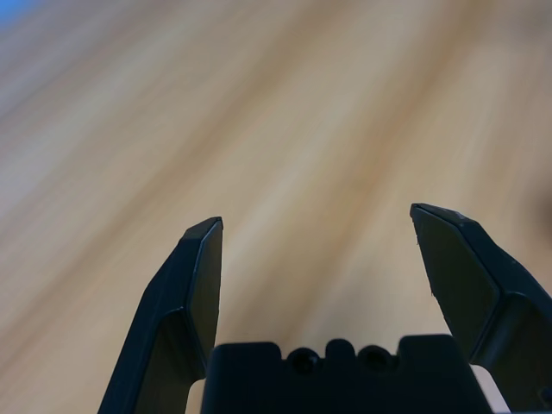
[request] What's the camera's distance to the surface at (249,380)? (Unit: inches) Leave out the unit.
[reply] 2
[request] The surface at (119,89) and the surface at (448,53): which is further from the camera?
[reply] surface at (119,89)
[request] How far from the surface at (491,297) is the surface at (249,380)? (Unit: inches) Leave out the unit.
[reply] 2
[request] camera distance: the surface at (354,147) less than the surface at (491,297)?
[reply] no
